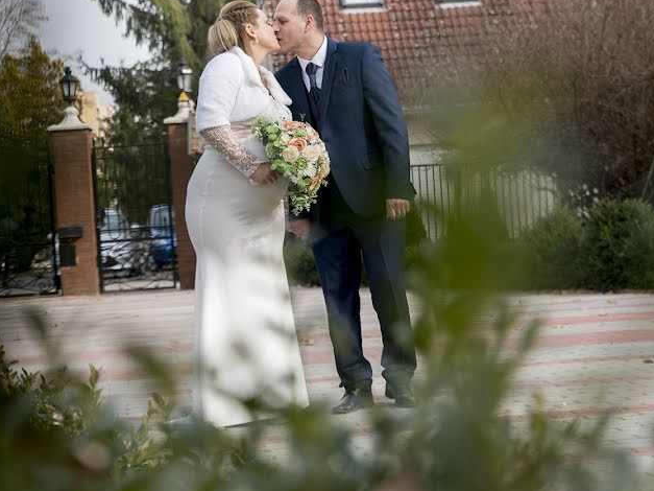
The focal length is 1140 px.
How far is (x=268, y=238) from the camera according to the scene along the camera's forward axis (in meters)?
5.23

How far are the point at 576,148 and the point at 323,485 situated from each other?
1510 centimetres

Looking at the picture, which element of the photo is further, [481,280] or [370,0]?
[370,0]

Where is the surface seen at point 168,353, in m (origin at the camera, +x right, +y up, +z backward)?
(-0.12, -0.08, -0.83)

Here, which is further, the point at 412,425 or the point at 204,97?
the point at 204,97

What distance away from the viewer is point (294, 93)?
572cm

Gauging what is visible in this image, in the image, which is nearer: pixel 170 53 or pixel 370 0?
pixel 370 0

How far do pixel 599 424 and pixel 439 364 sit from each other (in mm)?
173

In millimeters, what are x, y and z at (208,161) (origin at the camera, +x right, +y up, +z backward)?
(-546, 385, -5250)

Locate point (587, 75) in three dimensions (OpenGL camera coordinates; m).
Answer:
(3.43, 2.23, -15.11)

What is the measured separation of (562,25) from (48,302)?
15339 millimetres

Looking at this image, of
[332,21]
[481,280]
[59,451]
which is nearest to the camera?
[481,280]

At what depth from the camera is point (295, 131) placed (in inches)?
200

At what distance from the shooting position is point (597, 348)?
813 mm

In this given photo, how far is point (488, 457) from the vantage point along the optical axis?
2.30ft

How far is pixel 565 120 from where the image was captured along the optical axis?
15.0m

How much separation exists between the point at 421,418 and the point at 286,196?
16.0 feet

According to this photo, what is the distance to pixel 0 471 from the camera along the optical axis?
2.27ft

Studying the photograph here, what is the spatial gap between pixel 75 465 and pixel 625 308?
43 centimetres

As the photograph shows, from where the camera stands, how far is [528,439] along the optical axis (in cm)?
80

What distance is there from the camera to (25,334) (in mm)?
870

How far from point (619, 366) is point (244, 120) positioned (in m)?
4.56

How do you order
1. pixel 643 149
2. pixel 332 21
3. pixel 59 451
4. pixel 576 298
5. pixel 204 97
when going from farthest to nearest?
pixel 332 21, pixel 643 149, pixel 576 298, pixel 204 97, pixel 59 451
